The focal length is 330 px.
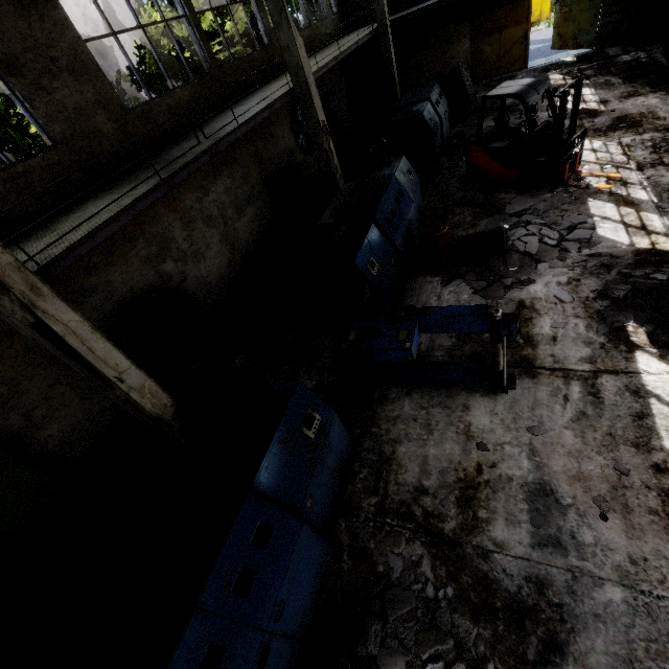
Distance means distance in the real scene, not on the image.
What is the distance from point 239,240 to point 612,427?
10.5 metres

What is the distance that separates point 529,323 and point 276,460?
5212 mm

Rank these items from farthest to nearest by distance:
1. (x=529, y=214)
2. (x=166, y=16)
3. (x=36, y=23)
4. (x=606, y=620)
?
(x=166, y=16), (x=529, y=214), (x=36, y=23), (x=606, y=620)

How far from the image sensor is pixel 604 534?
154 inches

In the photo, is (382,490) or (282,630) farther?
(382,490)

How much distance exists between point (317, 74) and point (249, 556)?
1292cm

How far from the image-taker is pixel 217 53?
17.4m

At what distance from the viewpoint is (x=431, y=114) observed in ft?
40.5

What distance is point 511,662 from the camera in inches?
136

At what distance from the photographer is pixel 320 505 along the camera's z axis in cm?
461

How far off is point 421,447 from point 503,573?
180cm

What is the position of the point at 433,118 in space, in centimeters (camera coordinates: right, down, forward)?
(365, -799, 1238)

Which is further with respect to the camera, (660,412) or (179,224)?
(179,224)

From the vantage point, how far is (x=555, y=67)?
53.3 feet

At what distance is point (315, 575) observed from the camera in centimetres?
430

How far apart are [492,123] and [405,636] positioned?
16619 mm

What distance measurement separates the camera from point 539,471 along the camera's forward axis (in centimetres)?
456

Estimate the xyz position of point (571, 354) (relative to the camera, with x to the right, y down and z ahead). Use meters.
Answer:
(3.97, 0.34, 5.61)

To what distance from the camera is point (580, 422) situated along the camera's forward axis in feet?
15.8

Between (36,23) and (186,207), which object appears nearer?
(36,23)

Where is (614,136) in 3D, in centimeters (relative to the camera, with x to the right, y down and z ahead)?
(842, -597, 1008)

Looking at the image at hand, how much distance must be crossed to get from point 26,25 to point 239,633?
10050 millimetres

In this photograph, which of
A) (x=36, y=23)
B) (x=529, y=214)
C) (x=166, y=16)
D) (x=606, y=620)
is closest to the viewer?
(x=606, y=620)
